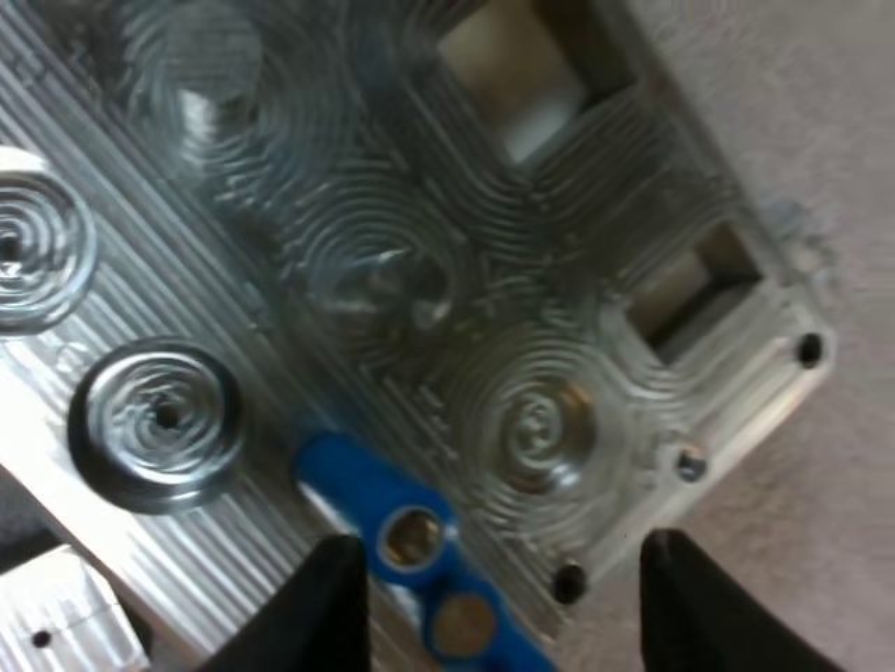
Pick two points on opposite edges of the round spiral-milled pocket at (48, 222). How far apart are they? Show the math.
Actual size ≈ 3.4 cm
Endpoints: (48, 164), (48, 326)
Size in the image = 326 − 164 = 162 px
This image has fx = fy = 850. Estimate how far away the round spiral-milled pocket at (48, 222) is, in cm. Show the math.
Depth = focal length × actual size / size in the image = 850 × 3.4 / 162 = 17.8 cm
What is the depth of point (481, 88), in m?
0.23
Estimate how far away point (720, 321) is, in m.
0.23
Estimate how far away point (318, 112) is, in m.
0.20
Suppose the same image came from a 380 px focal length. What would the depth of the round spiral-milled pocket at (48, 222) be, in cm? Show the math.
Depth = focal length × actual size / size in the image = 380 × 3.4 / 162 = 8.0 cm
